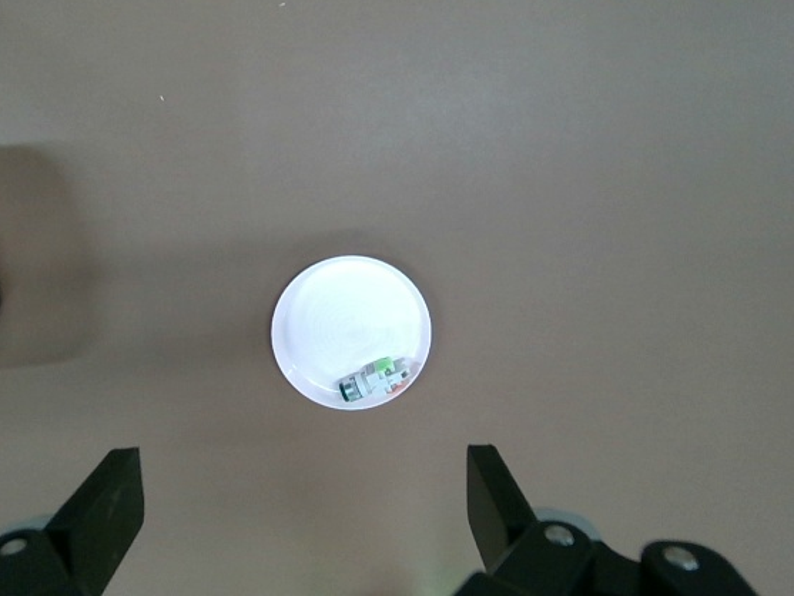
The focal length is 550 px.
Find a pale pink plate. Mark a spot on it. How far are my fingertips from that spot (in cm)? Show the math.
Where the fingertips would meet: at (304, 457), depth ≈ 16.4 cm
Pale pink plate: at (338, 310), depth ≈ 64.3 cm
Forward = object depth - fingertip depth = 64.3 - 16.4 = 47.9 cm
Right of the fingertips ≈ 0.8 cm
Down from the fingertips ≈ 0.3 cm
Distance = sqrt(forward^2 + right^2 + down^2) = sqrt(47.9^2 + 0.8^2 + 0.3^2) = 47.9 cm
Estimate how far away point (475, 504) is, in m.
0.14
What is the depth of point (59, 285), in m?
0.65
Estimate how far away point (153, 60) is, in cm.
60.5
